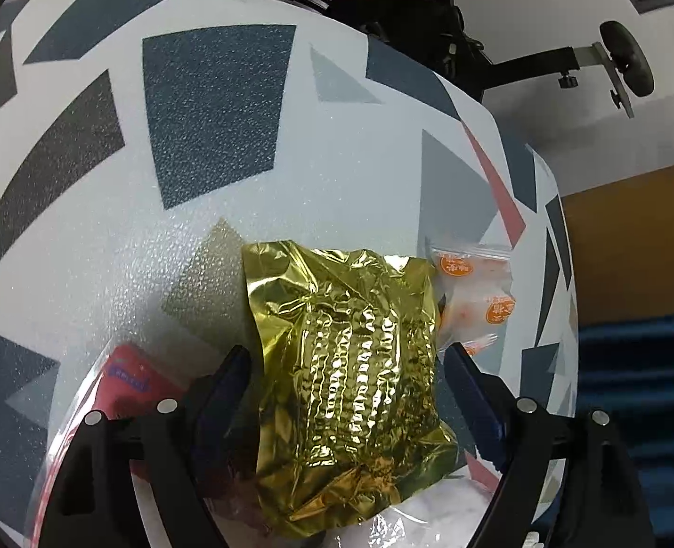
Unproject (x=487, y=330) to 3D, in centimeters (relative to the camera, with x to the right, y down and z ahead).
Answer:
(8.7, 3.3, 15.0)

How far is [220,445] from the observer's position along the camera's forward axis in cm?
7.4

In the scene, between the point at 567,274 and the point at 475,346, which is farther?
the point at 567,274

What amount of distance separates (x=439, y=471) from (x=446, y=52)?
66.7 centimetres

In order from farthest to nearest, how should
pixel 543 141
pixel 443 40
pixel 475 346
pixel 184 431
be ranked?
pixel 543 141
pixel 443 40
pixel 475 346
pixel 184 431

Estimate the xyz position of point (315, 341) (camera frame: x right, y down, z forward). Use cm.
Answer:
(-0.9, 2.7, 11.4)

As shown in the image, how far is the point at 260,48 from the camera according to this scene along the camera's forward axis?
0.140m

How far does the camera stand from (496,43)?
594 mm

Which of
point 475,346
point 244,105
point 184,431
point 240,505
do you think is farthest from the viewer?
point 475,346

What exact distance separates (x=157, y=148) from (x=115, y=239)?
0.155ft

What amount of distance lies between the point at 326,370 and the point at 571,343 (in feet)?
1.314

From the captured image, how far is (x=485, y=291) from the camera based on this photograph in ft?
0.485

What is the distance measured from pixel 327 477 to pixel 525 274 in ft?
0.837

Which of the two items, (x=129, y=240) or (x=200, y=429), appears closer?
(x=200, y=429)

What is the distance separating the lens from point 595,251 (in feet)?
1.244

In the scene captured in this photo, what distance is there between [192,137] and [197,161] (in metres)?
0.014

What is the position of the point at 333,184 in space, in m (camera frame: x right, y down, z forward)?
(-0.002, -0.048, 0.153)

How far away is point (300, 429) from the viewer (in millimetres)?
102

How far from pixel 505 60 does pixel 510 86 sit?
10.0 centimetres

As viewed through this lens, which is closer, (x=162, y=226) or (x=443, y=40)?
(x=162, y=226)

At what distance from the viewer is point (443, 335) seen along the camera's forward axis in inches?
6.15

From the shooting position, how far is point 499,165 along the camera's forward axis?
0.821ft

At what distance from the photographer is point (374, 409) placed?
11.2cm
